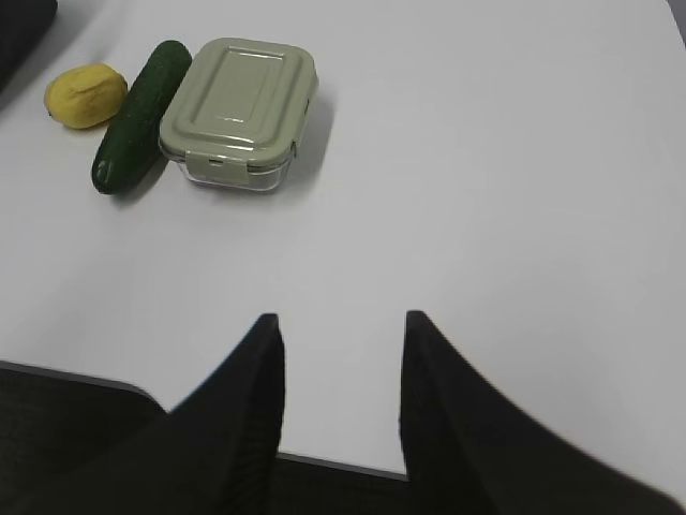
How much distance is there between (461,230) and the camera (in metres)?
0.41

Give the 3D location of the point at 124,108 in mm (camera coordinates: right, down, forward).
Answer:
(-180, -105, 432)

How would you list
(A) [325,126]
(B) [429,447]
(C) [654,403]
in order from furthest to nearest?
(A) [325,126]
(C) [654,403]
(B) [429,447]

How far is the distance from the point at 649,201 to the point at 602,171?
0.04 meters

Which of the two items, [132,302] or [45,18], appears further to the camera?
[45,18]

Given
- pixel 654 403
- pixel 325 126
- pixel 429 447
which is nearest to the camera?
pixel 429 447

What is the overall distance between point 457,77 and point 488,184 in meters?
0.14

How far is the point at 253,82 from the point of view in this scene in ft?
1.41

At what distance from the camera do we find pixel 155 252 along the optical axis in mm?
392

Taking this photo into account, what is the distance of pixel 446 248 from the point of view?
0.40 meters

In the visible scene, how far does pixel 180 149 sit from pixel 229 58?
111 millimetres

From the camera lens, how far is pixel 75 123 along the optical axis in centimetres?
45.2

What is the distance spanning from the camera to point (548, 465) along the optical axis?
6.5cm

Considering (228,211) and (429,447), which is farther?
(228,211)

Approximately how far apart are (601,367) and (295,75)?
318 millimetres

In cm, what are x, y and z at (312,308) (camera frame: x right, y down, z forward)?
(-2.3, 4.9, 36.8)

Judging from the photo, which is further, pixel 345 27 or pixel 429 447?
pixel 345 27

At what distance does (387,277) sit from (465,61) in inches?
10.60

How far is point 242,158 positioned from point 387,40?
0.25m

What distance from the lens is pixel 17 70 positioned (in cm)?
50.6

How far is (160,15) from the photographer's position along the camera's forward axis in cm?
56.3

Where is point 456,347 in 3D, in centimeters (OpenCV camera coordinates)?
(7.4, 7.3, 35.3)

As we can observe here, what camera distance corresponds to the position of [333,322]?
36.2cm
